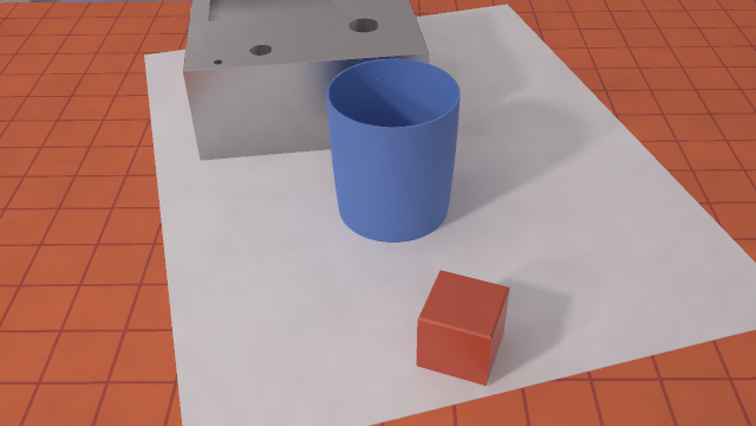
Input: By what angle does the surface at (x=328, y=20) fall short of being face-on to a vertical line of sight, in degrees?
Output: 0
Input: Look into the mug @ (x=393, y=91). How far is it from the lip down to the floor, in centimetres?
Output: 8.5
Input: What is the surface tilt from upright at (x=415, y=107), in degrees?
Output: 1
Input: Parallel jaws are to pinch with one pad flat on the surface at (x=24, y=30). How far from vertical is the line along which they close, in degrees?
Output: 0
